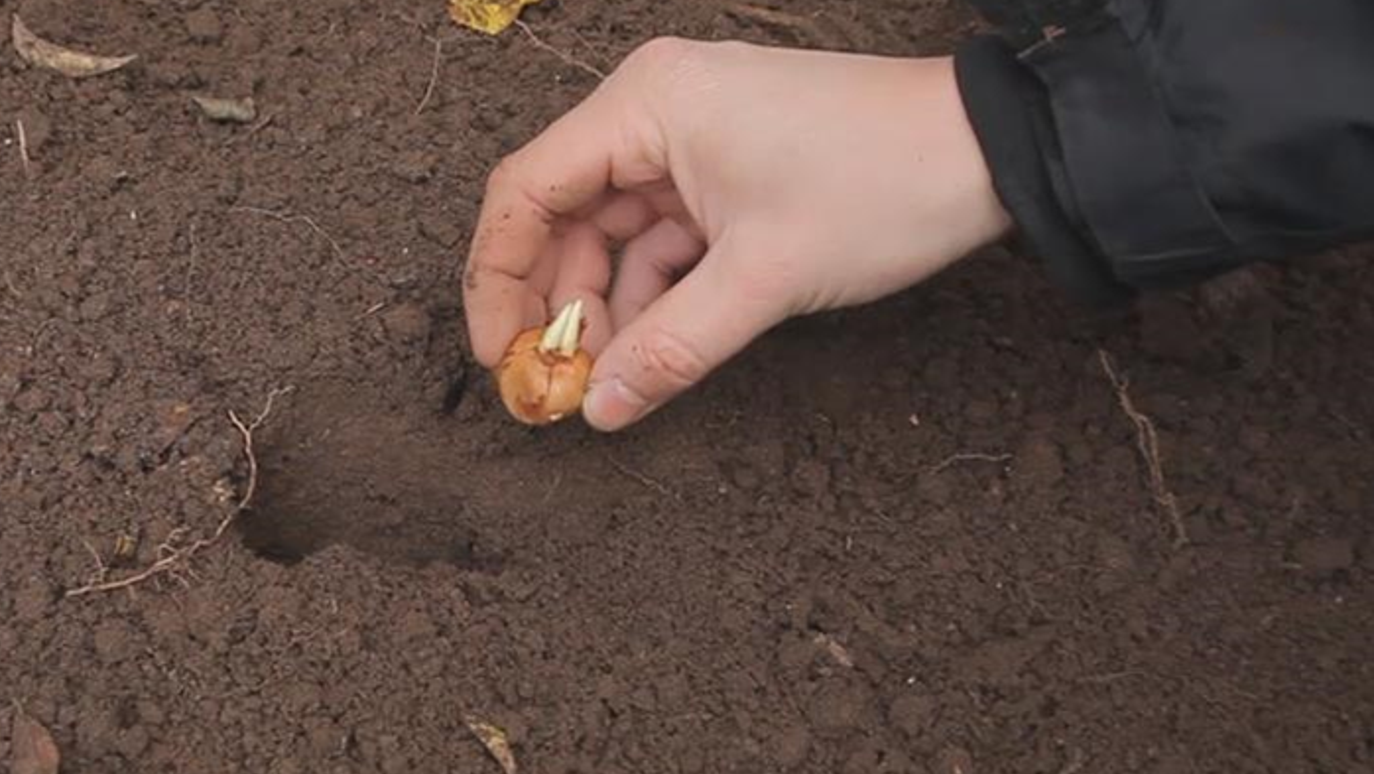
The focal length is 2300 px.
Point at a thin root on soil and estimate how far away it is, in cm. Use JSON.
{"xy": [195, 546], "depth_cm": 60.9}
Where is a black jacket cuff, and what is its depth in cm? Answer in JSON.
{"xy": [1030, 168], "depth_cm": 54.6}
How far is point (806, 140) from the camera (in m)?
0.55
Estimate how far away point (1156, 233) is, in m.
0.54
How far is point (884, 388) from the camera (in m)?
0.65
